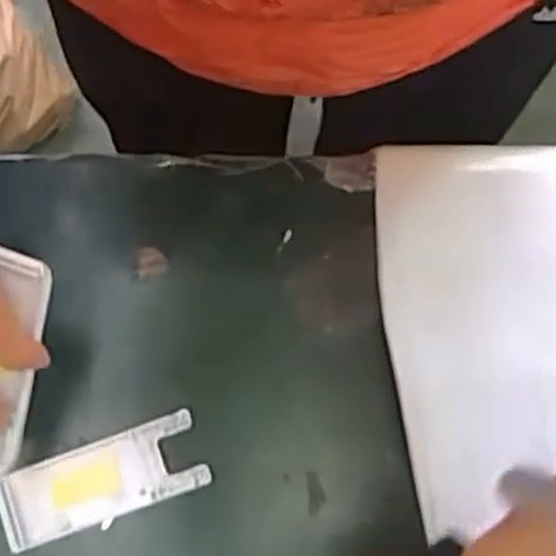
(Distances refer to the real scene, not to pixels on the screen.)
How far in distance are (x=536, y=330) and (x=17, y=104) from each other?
33.85 inches

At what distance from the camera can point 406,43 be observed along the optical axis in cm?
41.4

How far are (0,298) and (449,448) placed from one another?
230 mm

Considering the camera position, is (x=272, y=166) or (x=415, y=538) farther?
(x=272, y=166)

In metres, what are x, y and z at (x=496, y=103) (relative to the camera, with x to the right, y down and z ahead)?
(0.157, -0.127, 0.634)

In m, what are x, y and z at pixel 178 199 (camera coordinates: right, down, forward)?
(-0.057, -0.045, 0.476)

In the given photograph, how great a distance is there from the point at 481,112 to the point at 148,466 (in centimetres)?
37.7

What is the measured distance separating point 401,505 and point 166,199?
8.27 inches

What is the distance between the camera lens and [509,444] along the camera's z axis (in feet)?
1.41

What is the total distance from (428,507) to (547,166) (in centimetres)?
20.2

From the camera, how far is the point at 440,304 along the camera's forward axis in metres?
0.46

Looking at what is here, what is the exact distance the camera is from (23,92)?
112.2 centimetres

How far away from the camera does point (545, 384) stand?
0.44 meters

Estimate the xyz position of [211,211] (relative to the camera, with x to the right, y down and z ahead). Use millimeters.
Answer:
(-38, -37, 475)

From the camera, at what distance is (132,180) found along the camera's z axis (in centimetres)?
47.8

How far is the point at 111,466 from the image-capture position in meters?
0.43

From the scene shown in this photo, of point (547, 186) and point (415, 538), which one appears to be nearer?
point (415, 538)

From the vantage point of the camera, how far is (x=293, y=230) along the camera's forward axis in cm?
47.0

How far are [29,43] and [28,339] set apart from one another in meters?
0.89

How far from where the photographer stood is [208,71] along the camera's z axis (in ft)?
1.46
